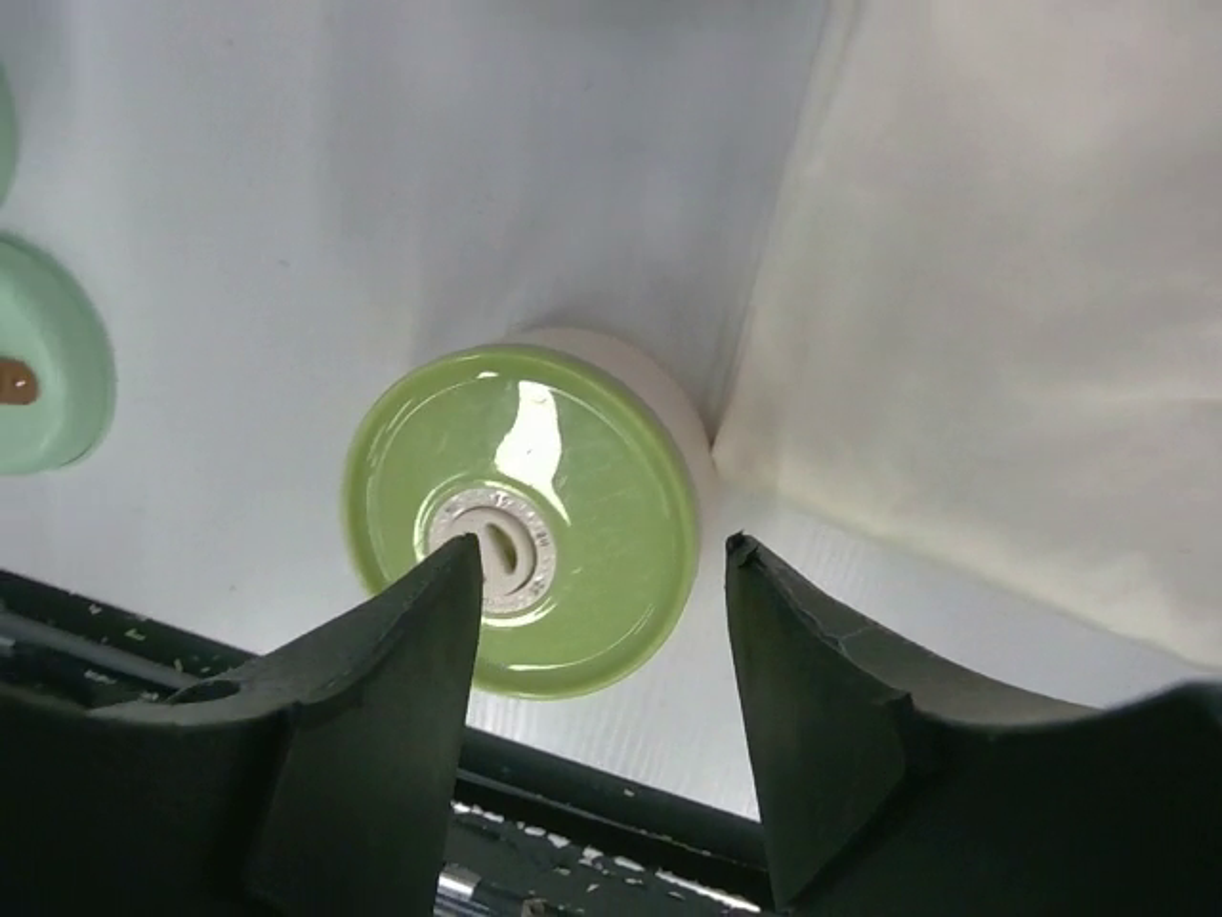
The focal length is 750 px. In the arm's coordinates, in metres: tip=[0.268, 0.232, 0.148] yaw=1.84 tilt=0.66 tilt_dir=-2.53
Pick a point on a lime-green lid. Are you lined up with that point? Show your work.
Lime-green lid: pixel (516, 434)
Where the gripper would land if lowered vertically: (662, 458)
Offset right in the picture ≈ -0.043 m
Offset up in the picture ≈ 0.005 m
Picture right, in the arm's axes = (cos(yaw), sin(yaw)) = (cos(1.84), sin(1.84)) = (-0.266, 0.964)
Picture up, in the arm's axes = (-sin(yaw), cos(yaw)) = (-0.964, -0.266)
Move = offset right * picture right + offset up * picture up = -0.043 * (-0.266, 0.964) + 0.005 * (-0.964, -0.266) = (0.007, -0.043) m
Target = tip + move = (0.268, 0.232) + (0.007, -0.043) = (0.275, 0.189) m
Length of the move = sqrt(0.007^2 + (-0.043)^2) = 0.044 m
Lined up (within 0.02 m)? 0.044 >= 0.02, so no
